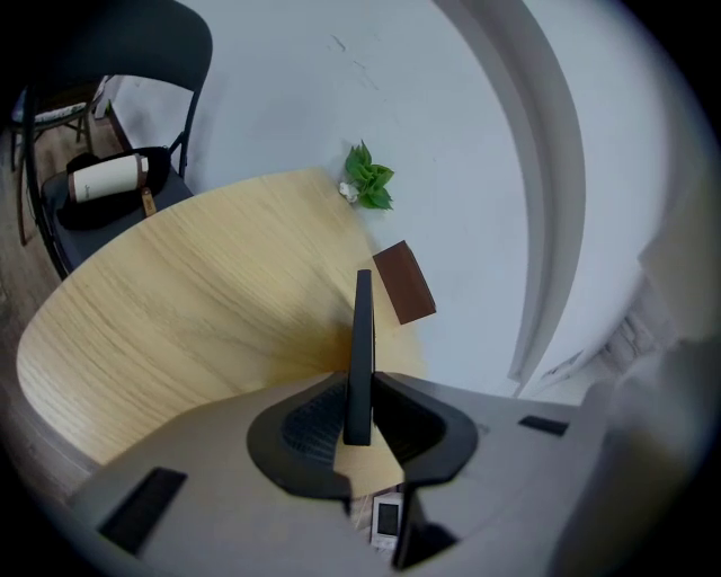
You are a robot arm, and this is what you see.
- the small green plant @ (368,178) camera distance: 43.0 cm.
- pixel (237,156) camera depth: 43.2 cm.
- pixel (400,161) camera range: 45.8 cm.
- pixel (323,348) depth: 17.5 cm.
